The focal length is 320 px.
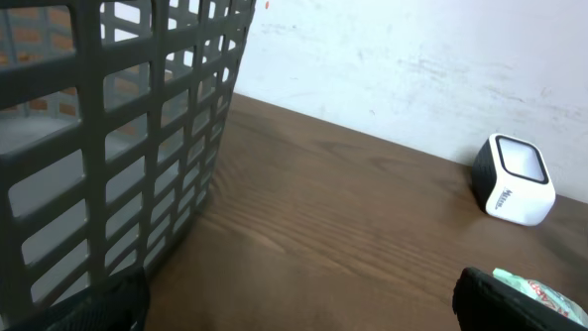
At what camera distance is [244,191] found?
1.276ft

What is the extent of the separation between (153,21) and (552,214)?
2.073ft

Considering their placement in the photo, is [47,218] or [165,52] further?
[165,52]

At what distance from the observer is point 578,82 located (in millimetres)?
495

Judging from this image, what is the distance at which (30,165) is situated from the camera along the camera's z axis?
93mm

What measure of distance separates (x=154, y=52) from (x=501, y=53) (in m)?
0.55

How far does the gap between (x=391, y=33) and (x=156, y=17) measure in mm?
480

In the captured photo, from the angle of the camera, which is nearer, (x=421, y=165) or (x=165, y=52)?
(x=165, y=52)

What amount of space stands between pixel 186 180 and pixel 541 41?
555mm

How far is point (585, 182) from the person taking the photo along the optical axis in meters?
0.56

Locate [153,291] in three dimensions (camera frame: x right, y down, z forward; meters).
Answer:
(-0.113, 0.102, 0.258)

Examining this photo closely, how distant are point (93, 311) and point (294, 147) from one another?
1.432ft

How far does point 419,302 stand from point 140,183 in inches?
10.85

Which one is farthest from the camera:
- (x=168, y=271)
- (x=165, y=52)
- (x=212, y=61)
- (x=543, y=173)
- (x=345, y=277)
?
(x=543, y=173)

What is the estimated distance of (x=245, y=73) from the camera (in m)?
0.61

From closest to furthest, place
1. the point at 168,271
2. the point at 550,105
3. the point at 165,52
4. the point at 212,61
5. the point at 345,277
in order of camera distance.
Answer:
the point at 165,52
the point at 212,61
the point at 168,271
the point at 345,277
the point at 550,105

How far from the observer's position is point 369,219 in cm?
39.6

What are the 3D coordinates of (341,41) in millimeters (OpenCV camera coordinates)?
(81, -211, 547)

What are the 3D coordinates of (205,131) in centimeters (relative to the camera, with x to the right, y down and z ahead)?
(-6.2, -2.4, 22.9)

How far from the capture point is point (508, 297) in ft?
0.23

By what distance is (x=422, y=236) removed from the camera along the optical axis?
392 millimetres

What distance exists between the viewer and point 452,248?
0.39 meters

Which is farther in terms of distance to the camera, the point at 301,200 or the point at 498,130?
the point at 498,130
